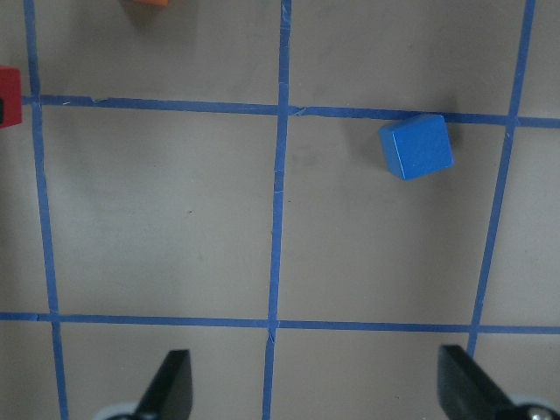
**Question:** Suppose the blue block at (416, 148) is to be moved into the red block at (10, 78)'s column of the photo. Is the needed shift toward the right?
**Answer:** no

**Question:** Looking through the camera, which side of the red block at (10, 78) does the blue block at (416, 148) not sit on, left or right?
**Answer:** left

**Question:** Suppose the image is rotated 180 degrees. Which of the blue block at (416, 148) or the red block at (10, 78) would end up nearer the bottom edge?
**Answer:** the red block

